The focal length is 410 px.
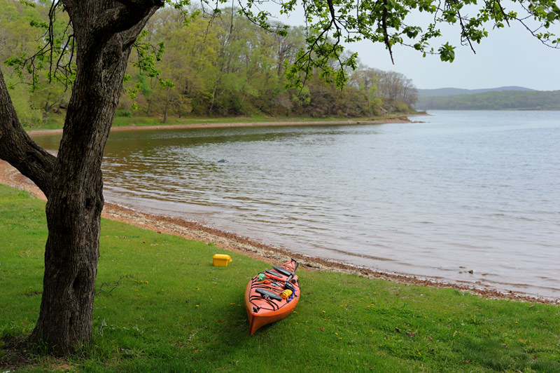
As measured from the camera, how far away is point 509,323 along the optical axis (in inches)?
277

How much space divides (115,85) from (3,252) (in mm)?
6543

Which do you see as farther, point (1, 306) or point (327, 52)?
point (327, 52)

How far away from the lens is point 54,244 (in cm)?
489

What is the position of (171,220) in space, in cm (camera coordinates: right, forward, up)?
(-456, 1716, -142)

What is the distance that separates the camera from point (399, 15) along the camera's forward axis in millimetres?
4949

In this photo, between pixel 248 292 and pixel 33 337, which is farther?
pixel 248 292

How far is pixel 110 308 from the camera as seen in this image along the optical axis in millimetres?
6609

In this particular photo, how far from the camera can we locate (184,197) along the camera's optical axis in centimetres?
2209

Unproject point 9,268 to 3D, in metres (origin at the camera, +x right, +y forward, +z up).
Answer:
(-5.27, 7.98, -1.60)

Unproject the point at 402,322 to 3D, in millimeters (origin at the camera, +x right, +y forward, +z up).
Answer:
(2073, 6957, -2299)

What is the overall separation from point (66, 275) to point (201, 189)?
1934 cm

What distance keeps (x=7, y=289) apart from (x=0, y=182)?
16820 mm

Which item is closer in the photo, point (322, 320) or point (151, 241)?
point (322, 320)

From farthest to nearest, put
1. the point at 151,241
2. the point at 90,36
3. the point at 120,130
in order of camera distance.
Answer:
the point at 120,130
the point at 151,241
the point at 90,36

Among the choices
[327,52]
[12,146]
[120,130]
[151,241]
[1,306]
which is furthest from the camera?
[120,130]

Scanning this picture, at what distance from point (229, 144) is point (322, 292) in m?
43.1

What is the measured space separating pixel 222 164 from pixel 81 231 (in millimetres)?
29726

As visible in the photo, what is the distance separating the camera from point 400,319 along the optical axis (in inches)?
277

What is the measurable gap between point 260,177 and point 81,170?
24332 millimetres

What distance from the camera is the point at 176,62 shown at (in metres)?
68.4

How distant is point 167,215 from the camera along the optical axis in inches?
720

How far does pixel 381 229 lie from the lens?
1655cm
